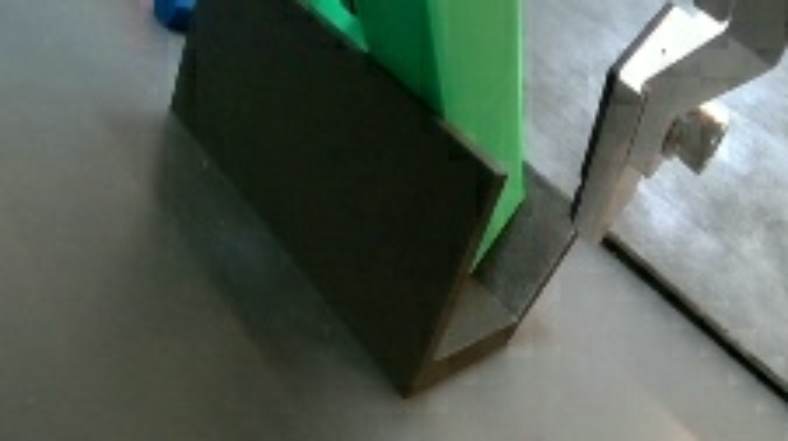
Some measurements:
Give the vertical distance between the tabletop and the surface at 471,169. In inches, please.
1.8

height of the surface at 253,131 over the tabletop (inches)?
0.6

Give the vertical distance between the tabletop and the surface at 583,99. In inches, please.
2.0

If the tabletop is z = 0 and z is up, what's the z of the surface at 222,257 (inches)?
0.0

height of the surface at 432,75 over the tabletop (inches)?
2.2

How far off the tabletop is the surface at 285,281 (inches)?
0.0

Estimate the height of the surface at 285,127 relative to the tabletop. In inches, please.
0.9

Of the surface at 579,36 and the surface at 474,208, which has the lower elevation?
surface at 474,208

